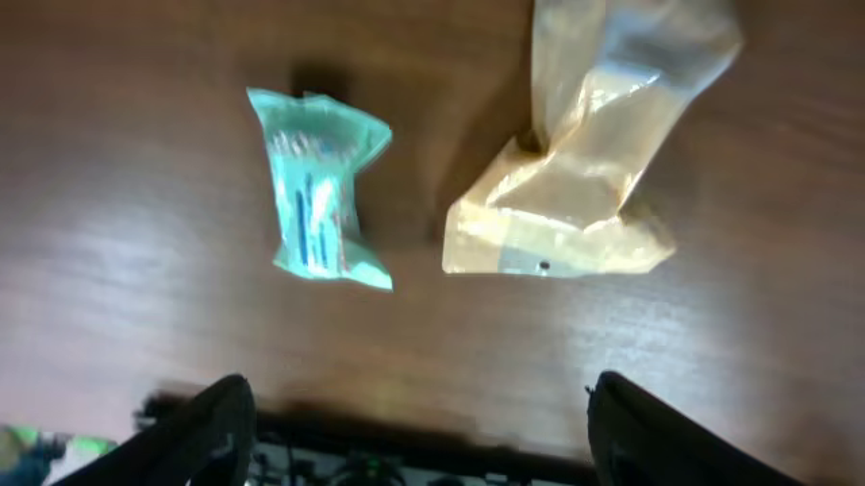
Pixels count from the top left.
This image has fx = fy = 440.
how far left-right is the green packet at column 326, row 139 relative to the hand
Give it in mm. From here, 59 millimetres left.
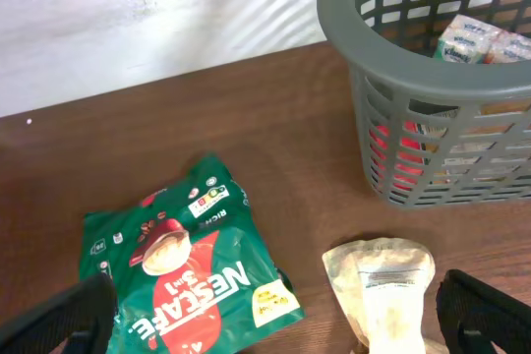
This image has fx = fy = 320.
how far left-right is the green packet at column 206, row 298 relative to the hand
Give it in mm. From here, 82 millimetres left.
